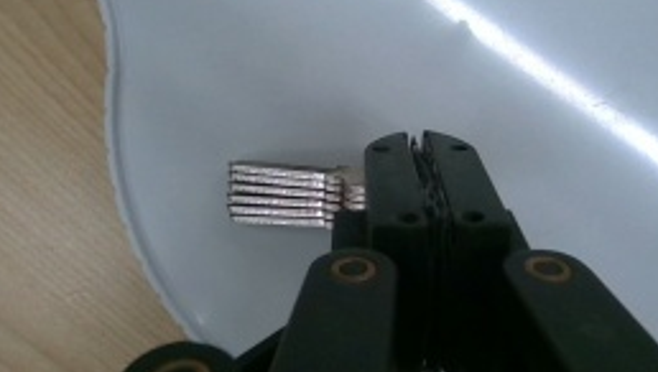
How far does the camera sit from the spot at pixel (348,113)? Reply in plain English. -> It's about 0.140 m away.
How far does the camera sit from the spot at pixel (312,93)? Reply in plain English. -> It's about 0.140 m away.
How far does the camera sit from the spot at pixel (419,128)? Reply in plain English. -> It's about 0.138 m away.
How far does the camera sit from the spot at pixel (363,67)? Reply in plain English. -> It's about 0.138 m away.
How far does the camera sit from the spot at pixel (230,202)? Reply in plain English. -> It's about 0.144 m away.
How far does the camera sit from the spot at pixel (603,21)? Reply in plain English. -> It's about 0.128 m away.
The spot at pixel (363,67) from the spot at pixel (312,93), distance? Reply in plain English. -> approx 0.014 m
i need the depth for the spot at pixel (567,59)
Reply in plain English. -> It's about 0.130 m away.
